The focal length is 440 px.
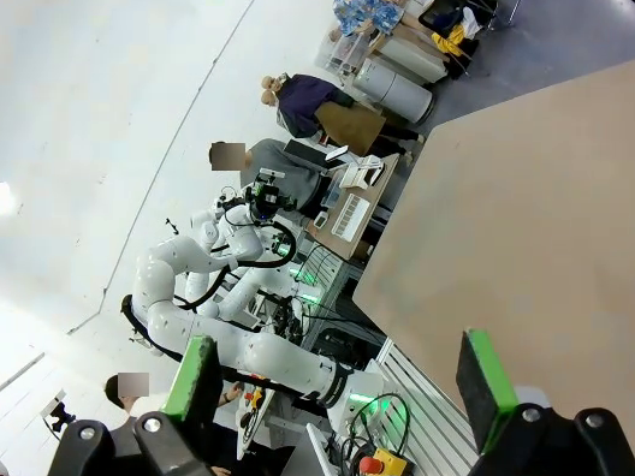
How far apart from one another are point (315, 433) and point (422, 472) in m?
0.629

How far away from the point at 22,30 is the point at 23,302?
267.0 centimetres

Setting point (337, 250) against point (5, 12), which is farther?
point (5, 12)

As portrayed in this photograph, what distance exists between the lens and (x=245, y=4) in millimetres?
3667

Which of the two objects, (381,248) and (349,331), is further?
(349,331)

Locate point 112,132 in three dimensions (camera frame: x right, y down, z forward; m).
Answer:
(-1.918, -0.971, 3.678)

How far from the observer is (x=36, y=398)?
266.1 centimetres

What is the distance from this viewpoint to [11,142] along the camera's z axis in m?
3.451

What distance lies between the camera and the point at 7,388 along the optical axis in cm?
254.2

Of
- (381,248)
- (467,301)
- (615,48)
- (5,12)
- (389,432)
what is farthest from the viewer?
(5,12)

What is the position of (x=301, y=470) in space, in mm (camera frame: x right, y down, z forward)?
(-55, 768, 1298)

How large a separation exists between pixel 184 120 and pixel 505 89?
2.778 meters

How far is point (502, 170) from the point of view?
796 millimetres

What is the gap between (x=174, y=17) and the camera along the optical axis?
11.690ft

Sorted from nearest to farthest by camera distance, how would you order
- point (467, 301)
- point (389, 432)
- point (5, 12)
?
point (467, 301) < point (389, 432) < point (5, 12)

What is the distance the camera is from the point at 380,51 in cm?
367.6

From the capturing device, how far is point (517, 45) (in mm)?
2955

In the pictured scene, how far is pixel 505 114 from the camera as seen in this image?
87.3 cm

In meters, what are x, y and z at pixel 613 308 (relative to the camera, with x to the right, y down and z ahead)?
(0.338, 0.083, 0.412)

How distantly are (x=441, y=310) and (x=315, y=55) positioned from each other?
11.875 ft

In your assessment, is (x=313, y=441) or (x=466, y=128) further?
(x=313, y=441)

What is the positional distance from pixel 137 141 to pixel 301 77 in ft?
5.305

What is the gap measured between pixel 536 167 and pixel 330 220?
195.9 centimetres
